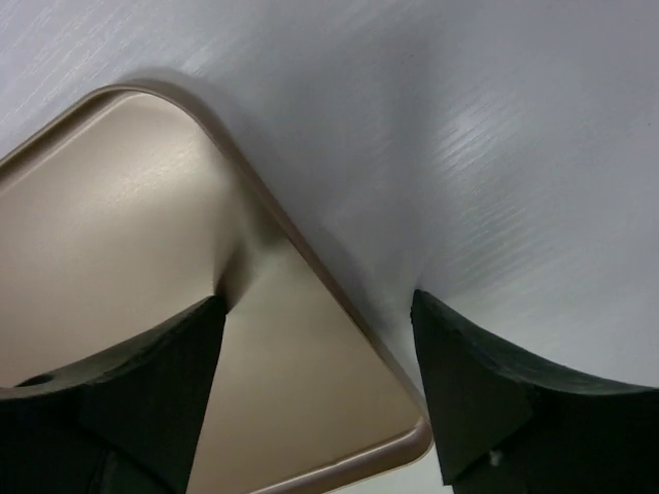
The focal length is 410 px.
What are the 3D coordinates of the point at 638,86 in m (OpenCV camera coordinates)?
(0.087, -0.046, 0.114)

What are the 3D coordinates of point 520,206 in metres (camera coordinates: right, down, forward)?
(0.062, -0.014, 0.132)

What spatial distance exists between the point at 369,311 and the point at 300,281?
0.095ft

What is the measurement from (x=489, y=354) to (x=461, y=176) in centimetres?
6.0

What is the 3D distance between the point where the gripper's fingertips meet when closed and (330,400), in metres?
0.054

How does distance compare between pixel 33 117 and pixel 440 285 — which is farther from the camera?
pixel 440 285

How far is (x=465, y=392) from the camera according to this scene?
92mm

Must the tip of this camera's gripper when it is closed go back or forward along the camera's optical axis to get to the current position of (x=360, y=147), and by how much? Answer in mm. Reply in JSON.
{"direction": "back", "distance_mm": 27}

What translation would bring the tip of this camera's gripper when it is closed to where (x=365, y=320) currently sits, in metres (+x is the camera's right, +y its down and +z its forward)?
(0.018, 0.008, 0.006)

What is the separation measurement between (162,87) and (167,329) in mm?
67

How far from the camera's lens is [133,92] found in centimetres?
11.4

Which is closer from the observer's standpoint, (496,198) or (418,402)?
(496,198)

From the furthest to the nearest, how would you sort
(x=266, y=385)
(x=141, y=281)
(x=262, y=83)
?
(x=266, y=385) > (x=141, y=281) > (x=262, y=83)

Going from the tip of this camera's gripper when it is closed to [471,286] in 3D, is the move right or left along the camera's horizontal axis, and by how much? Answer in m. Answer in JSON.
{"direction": "right", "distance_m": 0.056}

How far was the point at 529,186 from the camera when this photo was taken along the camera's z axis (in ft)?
0.422

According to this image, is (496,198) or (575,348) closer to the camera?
(496,198)

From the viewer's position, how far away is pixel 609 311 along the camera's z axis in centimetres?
15.4

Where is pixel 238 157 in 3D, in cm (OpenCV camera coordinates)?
(-2.8, -2.8, 12.4)

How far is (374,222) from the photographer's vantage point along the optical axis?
0.135 m

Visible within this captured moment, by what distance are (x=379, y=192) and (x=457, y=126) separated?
0.030 meters

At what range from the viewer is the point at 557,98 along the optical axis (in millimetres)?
115

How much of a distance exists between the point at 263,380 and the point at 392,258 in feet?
0.253

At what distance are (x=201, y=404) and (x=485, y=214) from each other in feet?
0.356

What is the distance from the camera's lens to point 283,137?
12.0 cm

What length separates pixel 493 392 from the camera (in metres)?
0.076

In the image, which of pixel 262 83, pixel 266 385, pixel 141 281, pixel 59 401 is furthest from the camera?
pixel 266 385

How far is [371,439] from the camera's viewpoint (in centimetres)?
19.0
